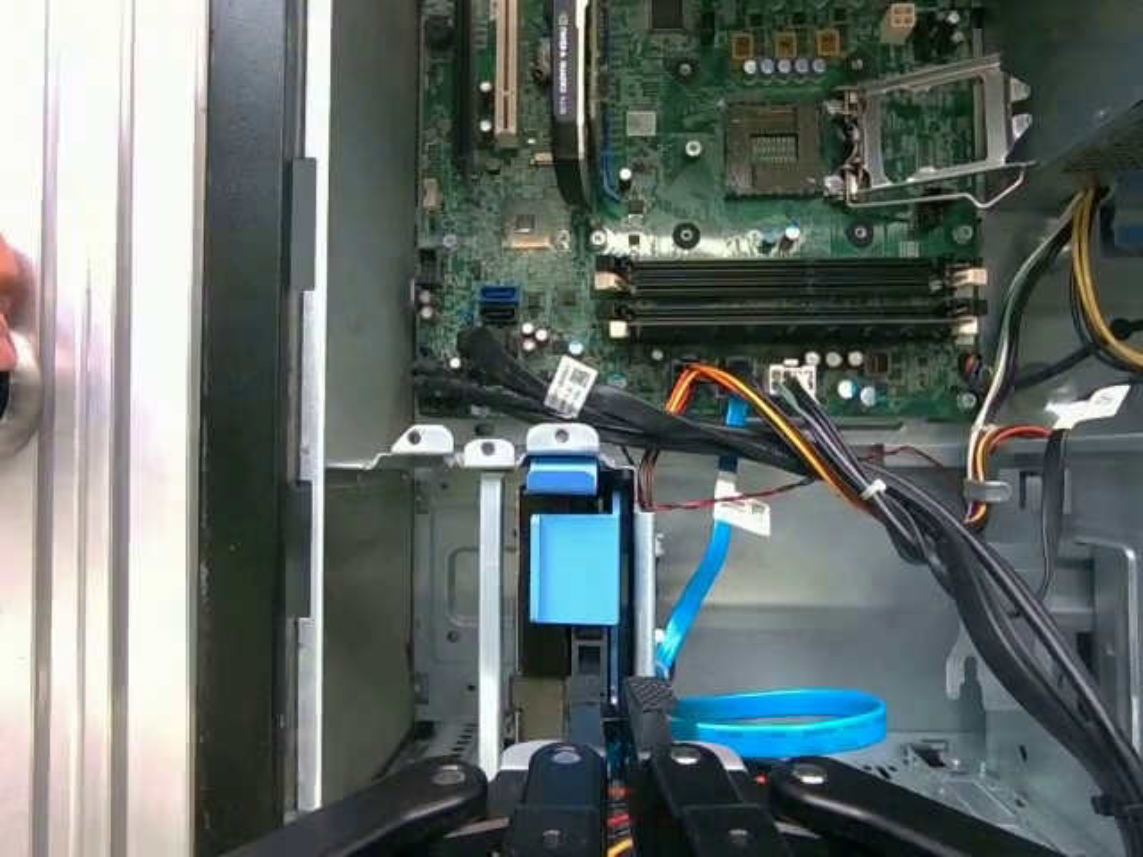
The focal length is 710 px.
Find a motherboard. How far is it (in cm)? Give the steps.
Pixel: (661, 191)
Edge pixels: (418, 209), (976, 209)
Apparent span = 976 - 418 = 558 px
Real span: about 24.2 cm
Distance from the camera = focal length * real span / apparent span = 710 * 24.2 / 558 = 30.8 cm
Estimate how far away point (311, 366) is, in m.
0.165
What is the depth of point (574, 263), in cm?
31.4
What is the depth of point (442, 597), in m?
0.328
